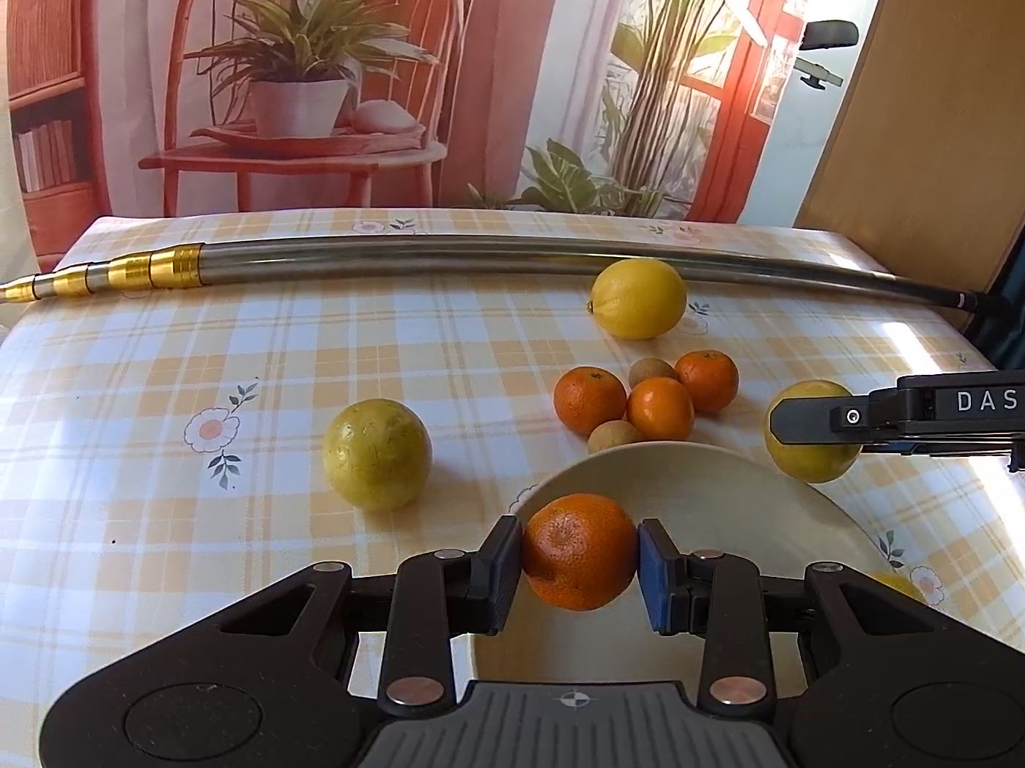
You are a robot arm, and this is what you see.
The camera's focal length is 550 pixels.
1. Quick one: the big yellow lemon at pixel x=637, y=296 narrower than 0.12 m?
Yes
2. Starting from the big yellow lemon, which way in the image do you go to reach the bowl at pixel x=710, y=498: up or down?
Down
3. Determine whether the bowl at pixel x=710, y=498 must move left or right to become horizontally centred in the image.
Left
